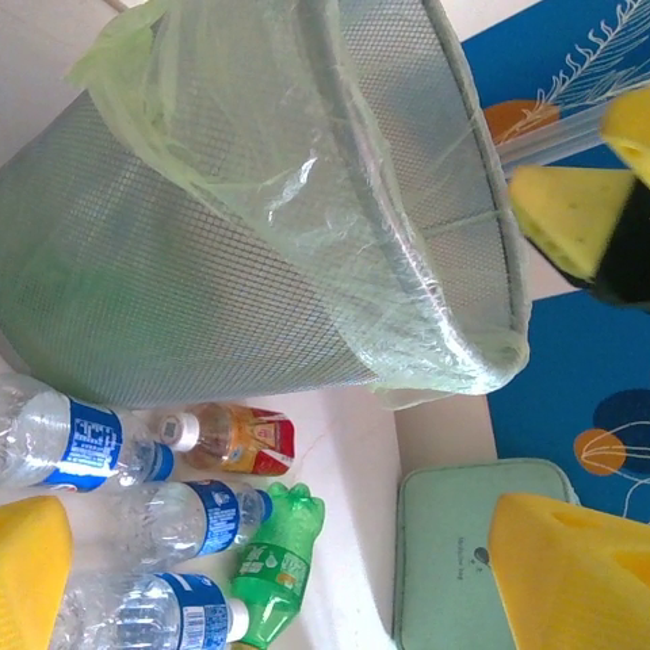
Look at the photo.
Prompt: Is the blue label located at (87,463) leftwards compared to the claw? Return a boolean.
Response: true

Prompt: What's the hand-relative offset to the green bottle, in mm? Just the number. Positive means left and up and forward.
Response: (2, -303, 231)

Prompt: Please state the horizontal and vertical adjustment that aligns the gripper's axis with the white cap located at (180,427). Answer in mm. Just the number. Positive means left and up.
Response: (72, -177)

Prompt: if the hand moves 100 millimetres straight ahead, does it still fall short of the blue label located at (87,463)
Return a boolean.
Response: true

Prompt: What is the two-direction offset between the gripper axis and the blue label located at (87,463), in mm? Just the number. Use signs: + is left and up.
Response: (111, -139)

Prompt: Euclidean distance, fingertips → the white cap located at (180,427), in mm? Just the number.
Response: 326

